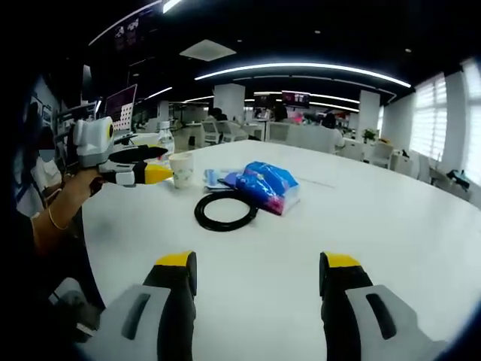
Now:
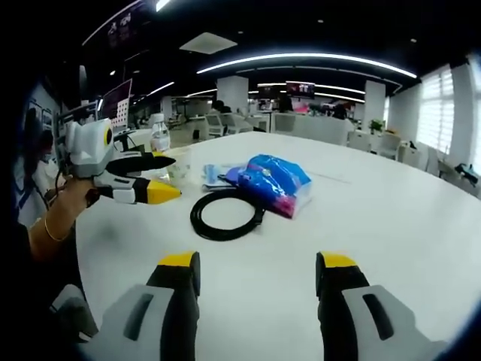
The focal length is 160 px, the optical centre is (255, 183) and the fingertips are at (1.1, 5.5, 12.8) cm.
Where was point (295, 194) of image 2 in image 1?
[284, 194]
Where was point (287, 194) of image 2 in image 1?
[277, 195]
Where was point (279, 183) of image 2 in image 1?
[271, 186]
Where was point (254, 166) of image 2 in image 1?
[250, 171]
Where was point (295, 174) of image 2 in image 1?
[285, 179]
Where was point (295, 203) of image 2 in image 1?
[284, 202]
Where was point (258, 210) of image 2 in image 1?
[252, 208]
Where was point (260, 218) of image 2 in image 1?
[254, 214]
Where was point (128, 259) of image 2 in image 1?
[131, 252]
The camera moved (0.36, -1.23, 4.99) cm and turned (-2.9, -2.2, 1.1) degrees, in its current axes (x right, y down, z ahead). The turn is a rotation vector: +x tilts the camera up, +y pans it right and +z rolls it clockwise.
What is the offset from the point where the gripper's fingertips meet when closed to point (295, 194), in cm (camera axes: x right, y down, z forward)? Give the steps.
Match in image 1: (284, 194)
Lens distortion: small
Corrected for the turn = (284, 194) rotated by (2.9, 2.2, -1.1) degrees = (290, 185)
Shift in y = 185 - 194 = -9 px, too small to triangulate
Depth by eye ≈ 25.5 cm
Right of the camera ≈ 6.6 cm
Down from the camera ≈ 1.8 cm
From the fingertips = (right, down, depth) - fingertips = (6.6, 1.8, 25.5) - (1.1, 5.5, 12.8) = (5.5, -3.7, 12.7) cm
Is that point where the fingertips would close? no
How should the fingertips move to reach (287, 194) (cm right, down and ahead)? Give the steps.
Match in image 1: (277, 195)
Lens distortion: small
Corrected for the turn = (277, 195) rotated by (2.9, 2.2, -1.1) degrees = (283, 186)
Shift in y = 186 - 194 = -8 px, too small to triangulate
Depth by eye ≈ 26.4 cm
Right of the camera = (x - centre x) × depth / focal length = (287 - 255) × 26.4 / 160 = 5.3 cm
Down from the camera = (y - centre y) × depth / focal length = (194 - 183) × 26.4 / 160 = 1.8 cm
From the fingertips = (right, down, depth) - fingertips = (5.3, 1.8, 26.4) - (1.1, 5.5, 12.8) = (4.2, -3.7, 13.6) cm
Is that point where the fingertips would close? no
